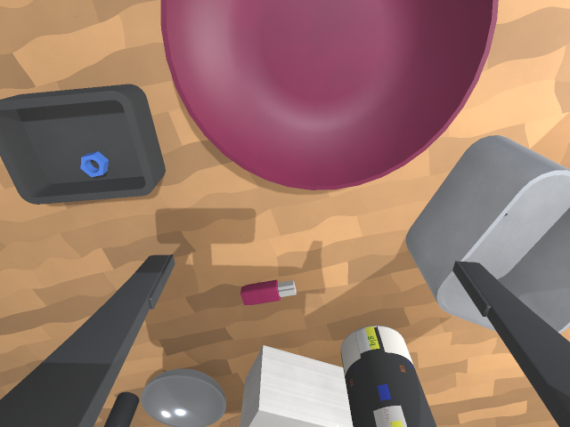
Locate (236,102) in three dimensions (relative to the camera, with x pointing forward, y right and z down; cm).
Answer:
(23.7, -3.3, -7.4)

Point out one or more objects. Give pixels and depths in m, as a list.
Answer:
- tray (76, 132): 0.258 m
- bin (516, 240): 0.302 m
- block (294, 392): 0.333 m
- plug (266, 292): 0.315 m
- bowl (325, 80): 0.240 m
- can (383, 381): 0.294 m

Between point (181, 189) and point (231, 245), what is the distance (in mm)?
65

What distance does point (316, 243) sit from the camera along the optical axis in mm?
307

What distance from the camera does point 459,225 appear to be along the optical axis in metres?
0.24

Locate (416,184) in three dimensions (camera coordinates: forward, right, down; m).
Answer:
(0.281, 0.104, -0.023)

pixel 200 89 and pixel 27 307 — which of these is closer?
pixel 200 89

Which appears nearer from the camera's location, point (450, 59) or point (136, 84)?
point (450, 59)

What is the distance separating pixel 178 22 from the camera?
7.91 inches

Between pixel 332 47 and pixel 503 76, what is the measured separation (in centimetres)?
12.1

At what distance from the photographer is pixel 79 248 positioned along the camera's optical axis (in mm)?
309

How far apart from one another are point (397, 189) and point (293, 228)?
90mm

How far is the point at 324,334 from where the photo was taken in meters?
0.36

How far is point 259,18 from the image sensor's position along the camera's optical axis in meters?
0.22

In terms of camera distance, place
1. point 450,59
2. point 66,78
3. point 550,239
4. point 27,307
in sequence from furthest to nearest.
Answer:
1. point 27,307
2. point 550,239
3. point 66,78
4. point 450,59

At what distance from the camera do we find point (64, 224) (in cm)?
29.8

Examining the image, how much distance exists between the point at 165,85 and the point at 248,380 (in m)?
0.30

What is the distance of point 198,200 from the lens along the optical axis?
287 millimetres
